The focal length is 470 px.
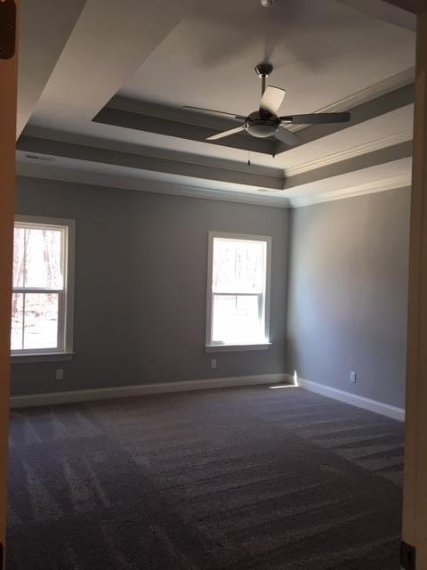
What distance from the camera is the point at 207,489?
3.30 m

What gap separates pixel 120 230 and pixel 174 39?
9.50ft

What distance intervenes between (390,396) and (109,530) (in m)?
3.59

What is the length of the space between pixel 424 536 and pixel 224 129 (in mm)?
4404

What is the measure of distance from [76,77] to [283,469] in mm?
3231

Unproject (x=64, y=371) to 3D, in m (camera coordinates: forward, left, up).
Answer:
(5.41, 1.71, -1.00)

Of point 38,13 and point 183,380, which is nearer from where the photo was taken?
point 38,13

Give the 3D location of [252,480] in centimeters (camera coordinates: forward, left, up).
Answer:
(346, -28, -143)

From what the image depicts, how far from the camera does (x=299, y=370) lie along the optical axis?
6637mm

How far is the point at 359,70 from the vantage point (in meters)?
3.47

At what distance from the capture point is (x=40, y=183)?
5227 millimetres

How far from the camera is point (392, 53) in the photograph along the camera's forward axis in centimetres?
319

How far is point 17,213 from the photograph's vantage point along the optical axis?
511 centimetres

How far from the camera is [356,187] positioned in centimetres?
560

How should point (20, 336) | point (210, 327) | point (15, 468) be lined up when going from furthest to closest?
point (210, 327) > point (20, 336) > point (15, 468)

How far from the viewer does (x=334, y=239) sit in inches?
238

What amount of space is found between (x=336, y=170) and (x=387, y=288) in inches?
56.5

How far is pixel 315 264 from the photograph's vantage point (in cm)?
637

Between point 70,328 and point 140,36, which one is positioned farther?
point 70,328

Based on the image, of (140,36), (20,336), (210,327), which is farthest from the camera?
(210,327)

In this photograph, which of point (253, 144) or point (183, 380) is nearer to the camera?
point (253, 144)

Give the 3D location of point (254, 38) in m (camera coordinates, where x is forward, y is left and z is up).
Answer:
(3.07, -0.27, 1.60)

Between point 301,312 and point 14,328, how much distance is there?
3.73 m
